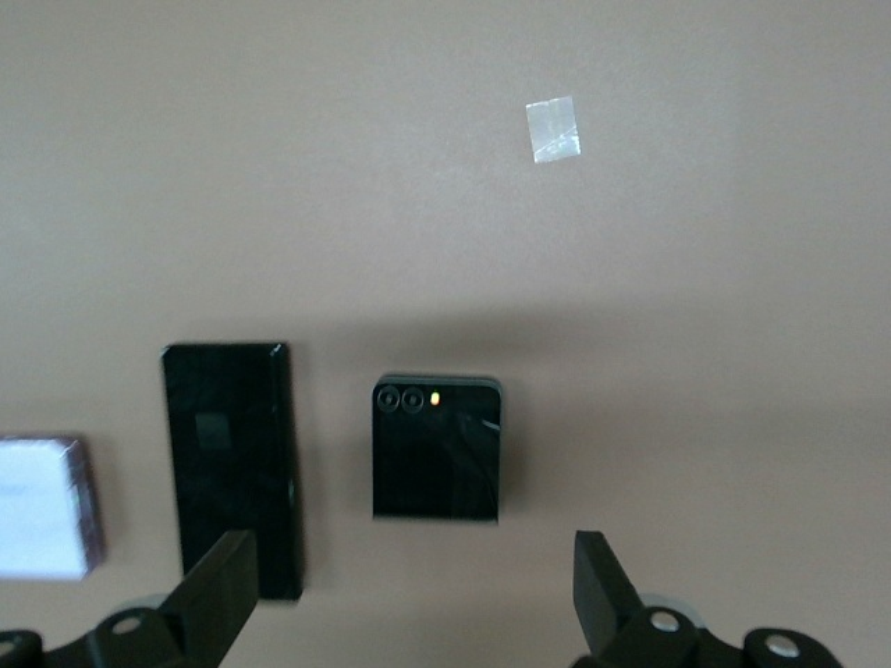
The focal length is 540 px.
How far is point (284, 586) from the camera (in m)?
0.33
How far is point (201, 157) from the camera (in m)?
0.29
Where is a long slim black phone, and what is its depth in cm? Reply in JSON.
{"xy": [231, 465], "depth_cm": 31.3}
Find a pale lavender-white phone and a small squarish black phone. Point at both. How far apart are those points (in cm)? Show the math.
Pale lavender-white phone: at (45, 507), depth ≈ 31.9 cm
Small squarish black phone: at (436, 447), depth ≈ 29.3 cm
Offset in the image plane ≈ 23.8 cm
Depth offset = 31.9 - 29.3 = 2.6 cm
Distance = sqrt(offset in the image plane^2 + depth offset^2) = sqrt(23.8^2 + 2.6^2) = 23.9 cm
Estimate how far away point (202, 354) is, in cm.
30.1
